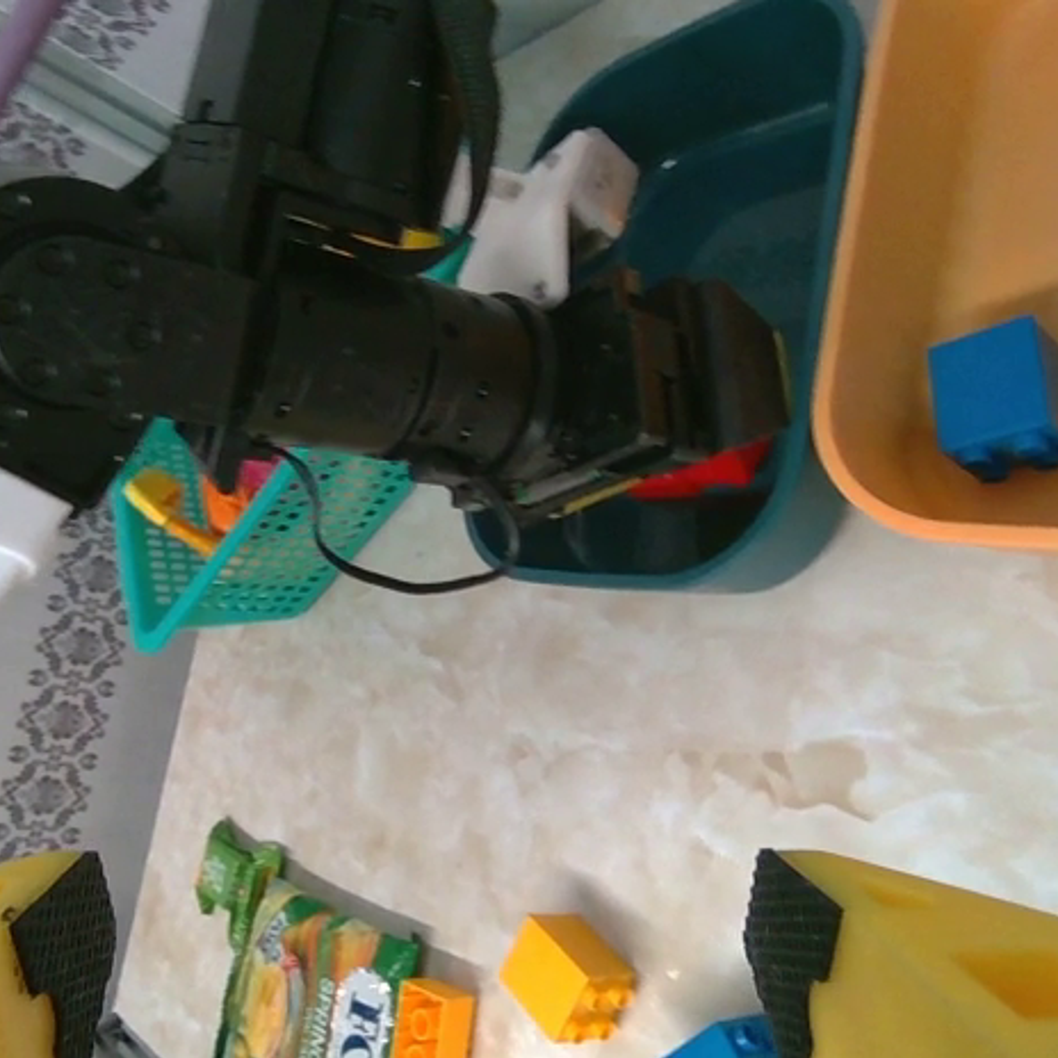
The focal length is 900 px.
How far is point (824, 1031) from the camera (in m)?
0.078
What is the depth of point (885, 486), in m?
0.287
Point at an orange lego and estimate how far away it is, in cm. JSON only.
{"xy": [566, 974], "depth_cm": 35.2}
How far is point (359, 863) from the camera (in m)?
0.509
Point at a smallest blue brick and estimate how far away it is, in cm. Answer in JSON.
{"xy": [1002, 377], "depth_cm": 28.1}
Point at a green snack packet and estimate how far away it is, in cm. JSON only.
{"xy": [313, 997], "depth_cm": 47.1}
